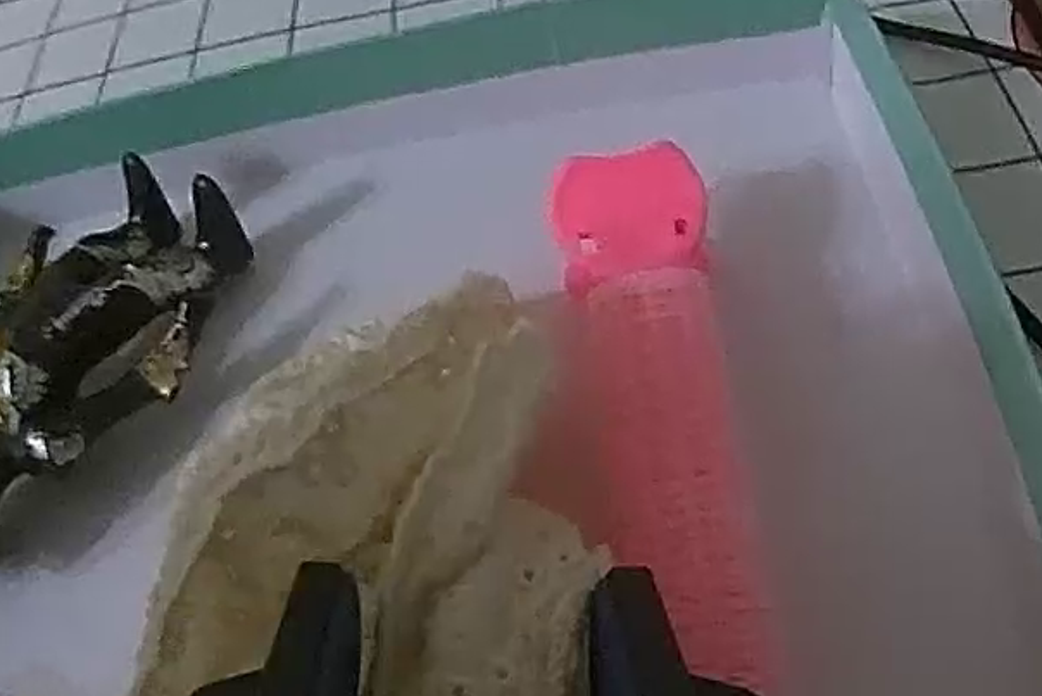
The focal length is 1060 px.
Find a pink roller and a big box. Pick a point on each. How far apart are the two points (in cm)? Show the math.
Pink roller: pixel (652, 430), depth ≈ 15.8 cm
Big box: pixel (979, 284), depth ≈ 16.3 cm
Gap in the image plane ≈ 6.2 cm
Depth gap = 16.3 − 15.8 = 0.5 cm
Straight-line distance = √(gap in the image plane² + depth gap²) = √(6.2² + 0.5²) = 6.2 cm
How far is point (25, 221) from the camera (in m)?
0.249
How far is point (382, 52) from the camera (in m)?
0.225
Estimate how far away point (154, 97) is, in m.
0.230
